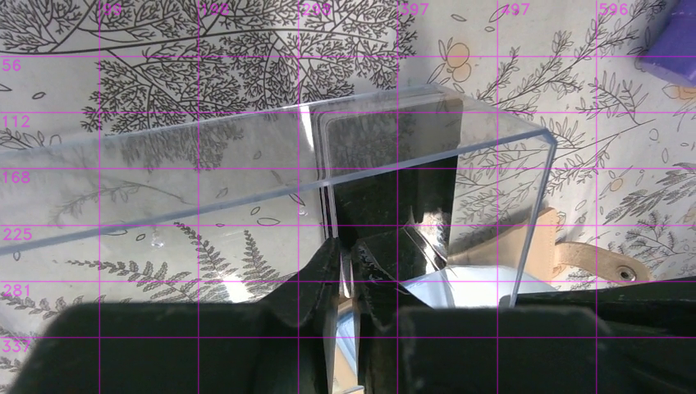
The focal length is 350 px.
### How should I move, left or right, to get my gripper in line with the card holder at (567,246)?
right

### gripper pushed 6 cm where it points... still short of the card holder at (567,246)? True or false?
false

